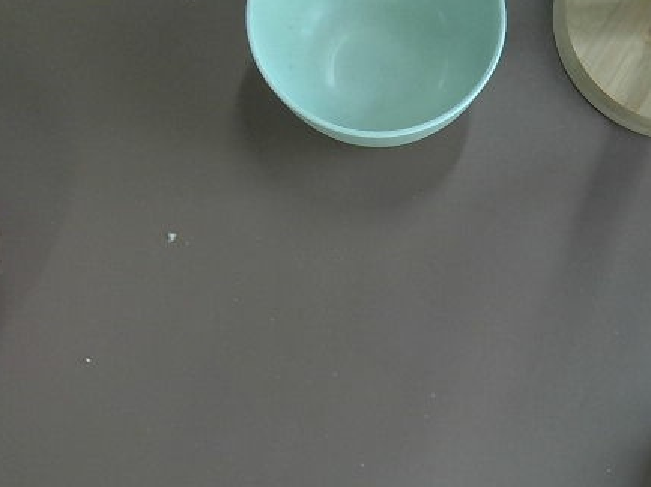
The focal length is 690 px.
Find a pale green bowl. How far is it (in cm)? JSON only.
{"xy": [375, 54], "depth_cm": 40.7}
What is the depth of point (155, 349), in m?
0.386
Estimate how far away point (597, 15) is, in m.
0.414
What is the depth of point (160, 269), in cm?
39.3
